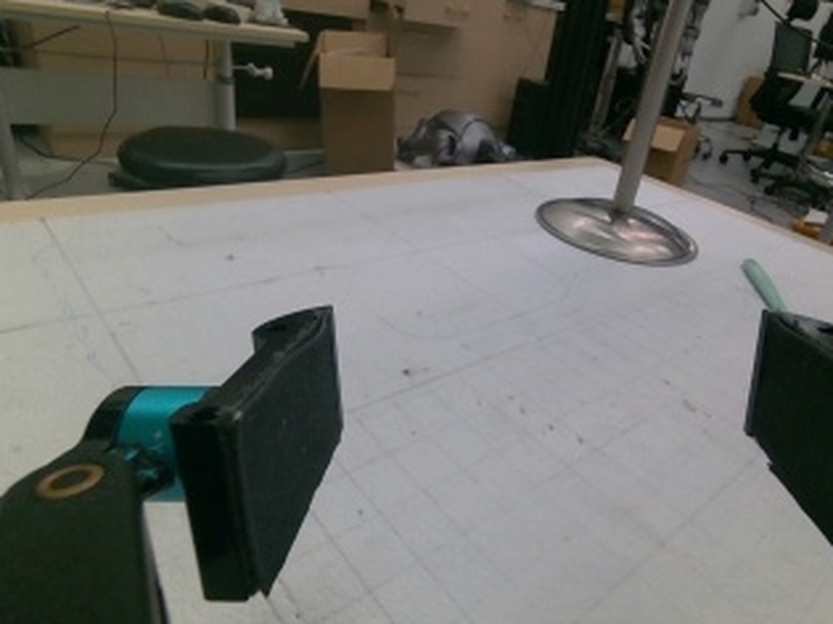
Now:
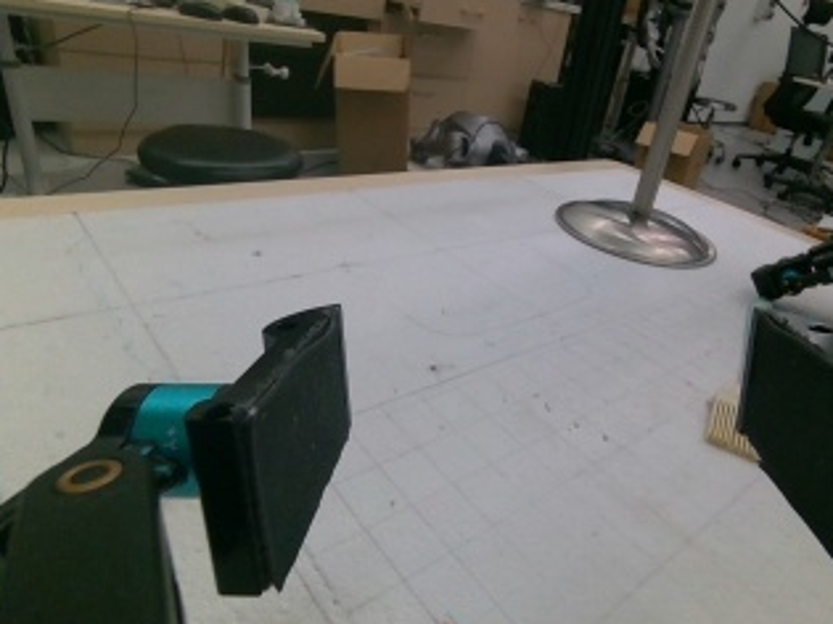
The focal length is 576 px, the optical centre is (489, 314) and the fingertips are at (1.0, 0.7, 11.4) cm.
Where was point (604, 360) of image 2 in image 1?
[581, 361]
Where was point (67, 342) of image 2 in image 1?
[28, 352]
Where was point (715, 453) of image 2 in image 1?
[690, 454]
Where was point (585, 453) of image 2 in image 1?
[559, 456]
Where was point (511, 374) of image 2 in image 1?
[486, 376]
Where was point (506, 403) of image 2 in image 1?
[480, 406]
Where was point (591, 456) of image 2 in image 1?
[565, 458]
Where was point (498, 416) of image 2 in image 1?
[472, 420]
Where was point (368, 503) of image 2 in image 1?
[336, 513]
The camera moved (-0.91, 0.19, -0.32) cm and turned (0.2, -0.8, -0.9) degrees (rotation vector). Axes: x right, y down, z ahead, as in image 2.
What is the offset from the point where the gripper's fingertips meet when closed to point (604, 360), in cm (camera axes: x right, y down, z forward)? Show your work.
In image 1: (581, 361)
Lens distortion: small
Without the rotation = (581, 361) rotated by (-0.2, 0.8, 0.9) degrees = (589, 365)
Disparity in x = 589 - 604 = -15 px
Pixels from centre = 589 - 489 = 100 px
Depth = (focal length * move right - pixels from centre * move ahead) / disparity = (576 * (-0.91) - 100 * (-0.32)) / (-15) = (-524.16 - (-32)) / (-15) = -492.16 / (-15) = 32.8 cm
Right of the camera = (x - centre x) * depth / focal length = (604 - 489) * 32.8 / 576 = 6.5 cm
Down from the camera = (y - centre y) * depth / focal length = (360 - 314) * 32.8 / 576 = 2.6 cm
Offset = (right, down, depth) - fingertips = (6.5, 2.6, 32.8) - (1.0, 0.7, 11.4) = (5.5, 1.9, 21.4) cm
Between the fingers? no
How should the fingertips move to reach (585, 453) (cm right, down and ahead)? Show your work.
In image 1: (559, 456)
Lens distortion: small
Without the rotation = (559, 456) rotated by (-0.2, 0.8, 0.9) degrees = (565, 460)
Disparity in x = 565 - 585 = -20 px
Pixels from centre = 565 - 489 = 76 px
Depth = (focal length * move right - pixels from centre * move ahead) / disparity = (576 * (-0.91) - 76 * (-0.32)) / (-20) = (-524.16 - (-24.32)) / (-20) = -499.84 / (-20) = 25.0 cm
Right of the camera = (x - centre x) * depth / focal length = (585 - 489) * 25.0 / 576 = 4.2 cm
Down from the camera = (y - centre y) * depth / focal length = (453 - 314) * 25.0 / 576 = 6.0 cm
Offset = (right, down, depth) - fingertips = (4.2, 6.0, 25.0) - (1.0, 0.7, 11.4) = (3.2, 5.3, 13.6) cm
Between the fingers? no
